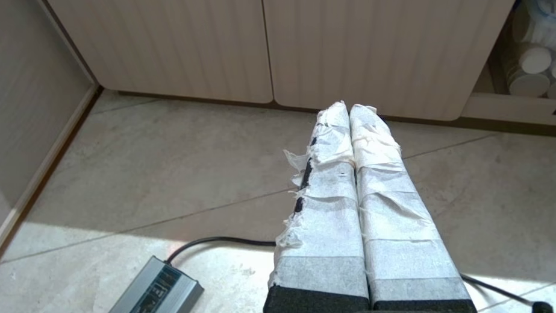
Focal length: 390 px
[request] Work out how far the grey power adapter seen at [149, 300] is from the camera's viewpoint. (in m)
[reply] That's 0.704m.
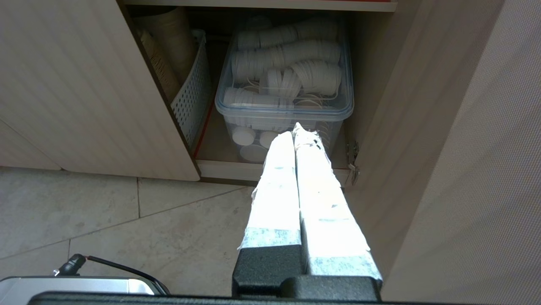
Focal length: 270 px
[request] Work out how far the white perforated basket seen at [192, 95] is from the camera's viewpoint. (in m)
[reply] That's 0.747m.
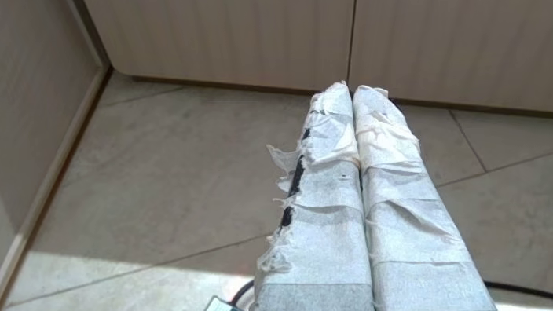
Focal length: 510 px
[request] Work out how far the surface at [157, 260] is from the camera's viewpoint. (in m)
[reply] That's 0.811m.
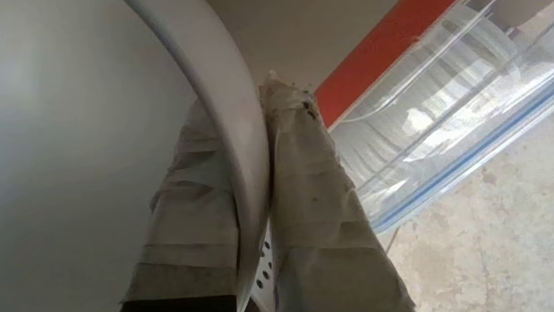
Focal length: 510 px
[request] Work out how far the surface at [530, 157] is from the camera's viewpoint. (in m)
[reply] That's 0.615m.
